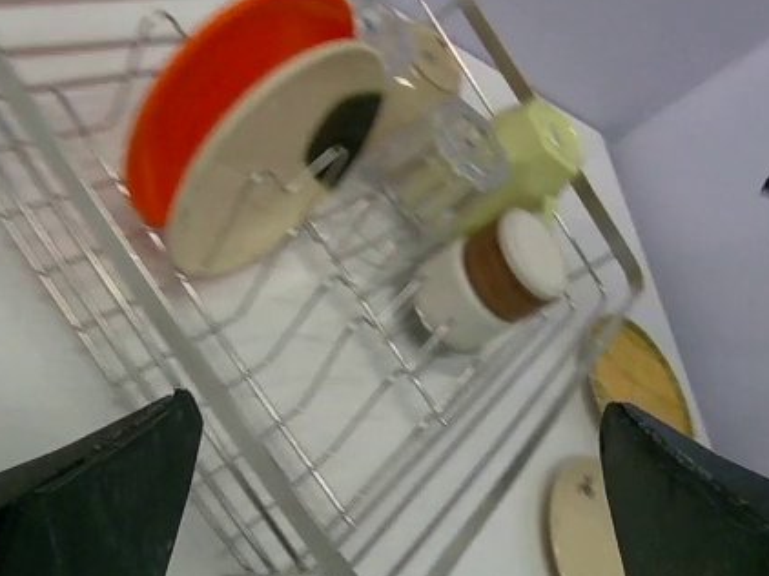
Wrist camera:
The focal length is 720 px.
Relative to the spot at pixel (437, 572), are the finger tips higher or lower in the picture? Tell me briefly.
In the picture, the finger tips appear higher than the spot at pixel (437, 572).

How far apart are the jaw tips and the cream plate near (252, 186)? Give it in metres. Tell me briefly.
The fingertips are 0.245m from the cream plate near (252, 186).

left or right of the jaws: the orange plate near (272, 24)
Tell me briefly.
Going by the photo, left.

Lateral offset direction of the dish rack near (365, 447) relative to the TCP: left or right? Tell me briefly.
Should be left.

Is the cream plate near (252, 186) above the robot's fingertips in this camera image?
Yep.

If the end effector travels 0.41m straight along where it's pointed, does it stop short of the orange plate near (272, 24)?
nope

